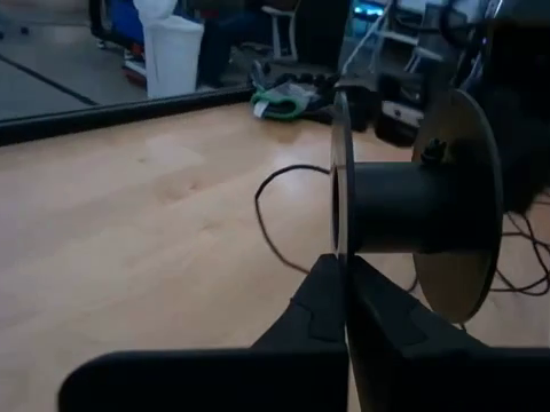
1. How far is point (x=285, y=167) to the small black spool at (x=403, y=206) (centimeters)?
32.6 centimeters
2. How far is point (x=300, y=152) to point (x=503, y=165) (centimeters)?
30.1 centimeters
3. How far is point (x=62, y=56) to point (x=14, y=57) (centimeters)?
36.0 centimeters
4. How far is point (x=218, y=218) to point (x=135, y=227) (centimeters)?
6.5 centimeters
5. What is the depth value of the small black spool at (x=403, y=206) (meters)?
0.112 meters
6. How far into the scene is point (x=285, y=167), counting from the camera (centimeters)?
43.4 centimeters
